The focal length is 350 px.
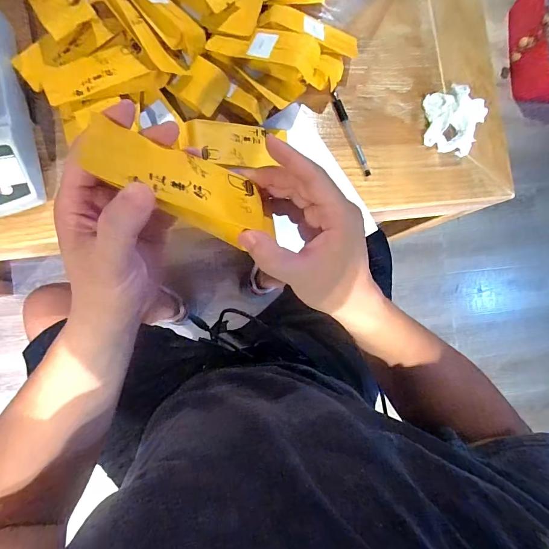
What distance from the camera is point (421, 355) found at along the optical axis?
0.318 metres

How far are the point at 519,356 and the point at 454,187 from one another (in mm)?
1326

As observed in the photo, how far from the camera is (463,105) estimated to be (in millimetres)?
497

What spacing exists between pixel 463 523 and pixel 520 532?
3.0cm

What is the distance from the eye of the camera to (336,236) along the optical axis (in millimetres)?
253

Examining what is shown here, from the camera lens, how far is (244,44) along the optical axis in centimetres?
43.6

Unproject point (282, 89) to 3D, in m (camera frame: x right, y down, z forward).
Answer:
(0.010, -0.237, 0.446)

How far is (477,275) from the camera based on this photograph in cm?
139.2

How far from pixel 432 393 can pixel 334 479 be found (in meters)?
0.146

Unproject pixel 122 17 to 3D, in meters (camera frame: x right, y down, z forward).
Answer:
(-0.171, -0.289, 0.390)

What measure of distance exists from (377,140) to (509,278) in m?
1.270

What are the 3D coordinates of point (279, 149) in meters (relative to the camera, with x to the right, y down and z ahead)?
(0.003, -0.091, 0.254)

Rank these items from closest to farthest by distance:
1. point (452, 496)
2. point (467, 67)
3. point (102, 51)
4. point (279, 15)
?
point (452, 496) < point (102, 51) < point (279, 15) < point (467, 67)

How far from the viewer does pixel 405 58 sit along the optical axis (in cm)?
51.7

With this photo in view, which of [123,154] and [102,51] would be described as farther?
[102,51]

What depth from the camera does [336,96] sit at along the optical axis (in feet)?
1.631

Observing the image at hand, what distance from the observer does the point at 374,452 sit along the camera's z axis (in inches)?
10.20

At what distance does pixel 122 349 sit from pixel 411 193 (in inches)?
17.59

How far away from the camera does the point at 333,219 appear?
9.95 inches

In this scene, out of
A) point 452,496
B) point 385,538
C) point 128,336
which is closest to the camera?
point 385,538

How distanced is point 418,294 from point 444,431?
111.9 centimetres

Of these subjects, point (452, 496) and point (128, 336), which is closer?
point (452, 496)
